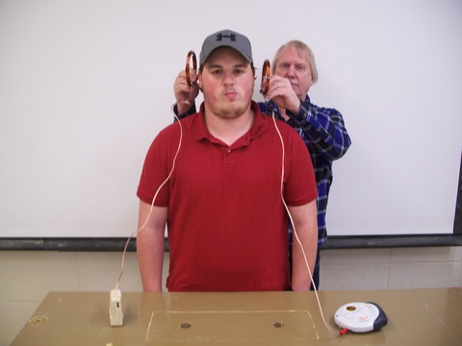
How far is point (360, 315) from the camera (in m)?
1.322
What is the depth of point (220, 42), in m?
1.481
